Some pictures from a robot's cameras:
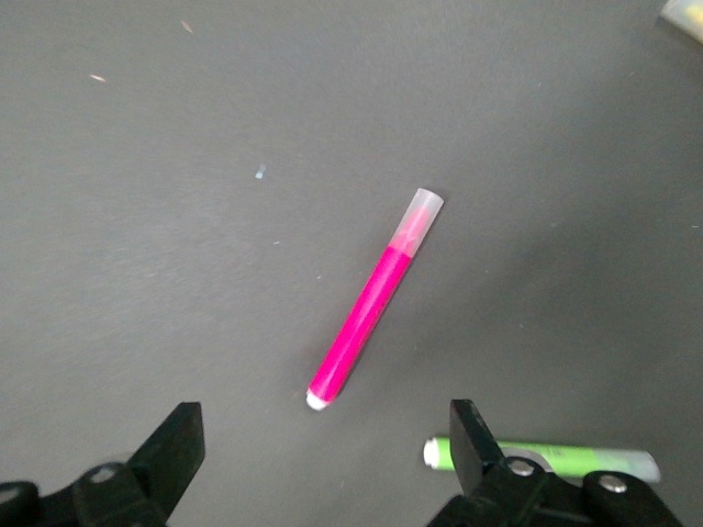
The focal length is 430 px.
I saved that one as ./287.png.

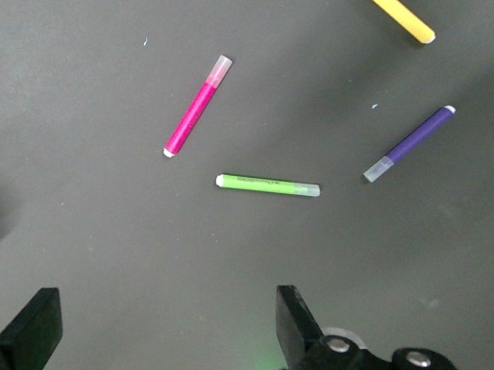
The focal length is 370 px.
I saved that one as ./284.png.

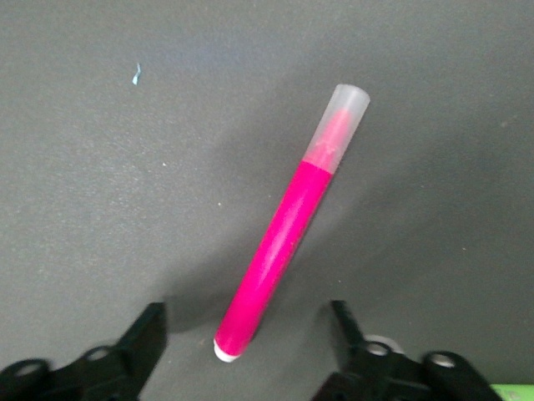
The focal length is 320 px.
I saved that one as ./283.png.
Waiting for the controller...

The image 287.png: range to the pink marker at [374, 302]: 232 mm.
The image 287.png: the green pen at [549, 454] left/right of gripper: Right.
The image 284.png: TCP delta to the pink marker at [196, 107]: Right 14 mm; up 112 mm; forward 282 mm.
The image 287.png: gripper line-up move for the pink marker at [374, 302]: Right 21 mm; up 38 mm.
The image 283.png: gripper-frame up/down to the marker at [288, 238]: Up 49 mm.
